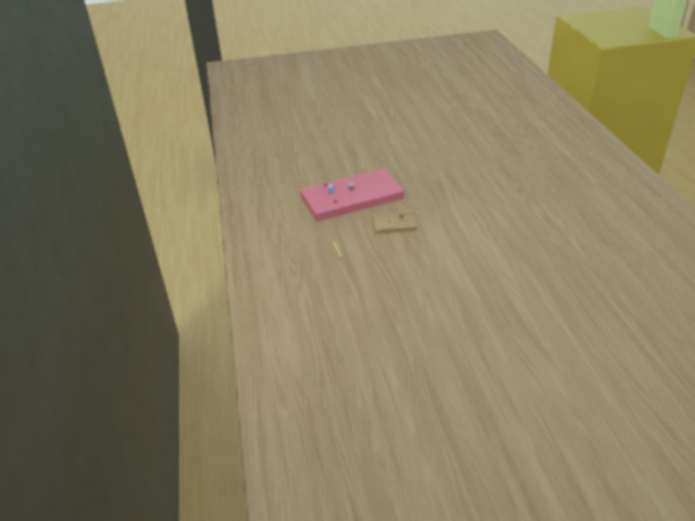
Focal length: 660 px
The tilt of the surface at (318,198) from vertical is 90 deg.
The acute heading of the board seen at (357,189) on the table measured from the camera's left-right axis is 22 deg.
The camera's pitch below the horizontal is 39 deg.
